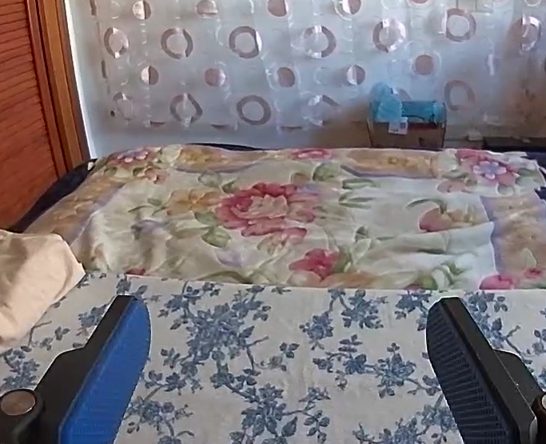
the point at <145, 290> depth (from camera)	18.8 in
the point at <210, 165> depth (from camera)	57.2 in
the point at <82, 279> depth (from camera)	19.6 in
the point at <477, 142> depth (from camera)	74.9 in
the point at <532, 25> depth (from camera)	69.1 in
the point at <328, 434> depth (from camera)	12.2 in
